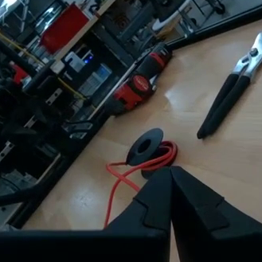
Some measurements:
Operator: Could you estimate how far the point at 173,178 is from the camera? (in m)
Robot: 0.09m
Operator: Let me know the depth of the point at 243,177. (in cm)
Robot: 25cm
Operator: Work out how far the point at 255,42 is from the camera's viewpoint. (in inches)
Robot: 14in
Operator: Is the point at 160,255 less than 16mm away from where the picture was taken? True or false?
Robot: False
